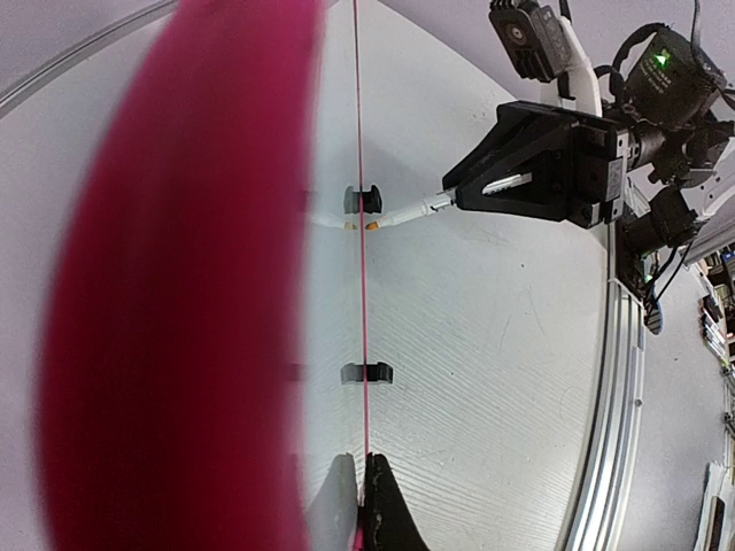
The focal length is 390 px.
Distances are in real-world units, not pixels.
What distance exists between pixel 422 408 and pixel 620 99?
0.288 meters

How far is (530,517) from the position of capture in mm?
299

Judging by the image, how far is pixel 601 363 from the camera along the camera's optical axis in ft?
1.389

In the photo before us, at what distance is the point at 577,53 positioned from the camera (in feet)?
0.606

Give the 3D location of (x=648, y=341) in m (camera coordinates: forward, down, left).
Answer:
(0.478, 0.112, -0.444)

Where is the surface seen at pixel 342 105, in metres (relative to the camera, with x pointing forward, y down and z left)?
(0.419, -0.186, 0.017)

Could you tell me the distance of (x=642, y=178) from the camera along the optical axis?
2.138ft

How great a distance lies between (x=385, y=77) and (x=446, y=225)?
0.226 meters

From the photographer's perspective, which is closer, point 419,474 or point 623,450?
point 419,474

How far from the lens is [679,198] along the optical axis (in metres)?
0.445

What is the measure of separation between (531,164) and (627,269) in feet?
1.424

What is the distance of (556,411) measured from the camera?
14.24 inches

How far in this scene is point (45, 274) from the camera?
0.746 ft

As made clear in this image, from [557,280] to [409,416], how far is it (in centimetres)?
27.5

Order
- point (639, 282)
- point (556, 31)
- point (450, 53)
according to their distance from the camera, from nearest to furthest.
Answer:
point (556, 31), point (639, 282), point (450, 53)

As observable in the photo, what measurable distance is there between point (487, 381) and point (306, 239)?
0.693 feet

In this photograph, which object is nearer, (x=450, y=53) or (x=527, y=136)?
(x=527, y=136)

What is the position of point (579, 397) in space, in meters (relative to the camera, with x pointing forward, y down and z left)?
(0.384, 0.149, -0.255)

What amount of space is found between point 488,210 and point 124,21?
470 mm

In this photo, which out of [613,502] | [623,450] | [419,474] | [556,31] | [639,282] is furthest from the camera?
[639,282]

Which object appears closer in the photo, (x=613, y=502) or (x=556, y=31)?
(x=556, y=31)

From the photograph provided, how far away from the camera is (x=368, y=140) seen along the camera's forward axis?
40.9cm

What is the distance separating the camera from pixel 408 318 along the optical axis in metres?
0.336
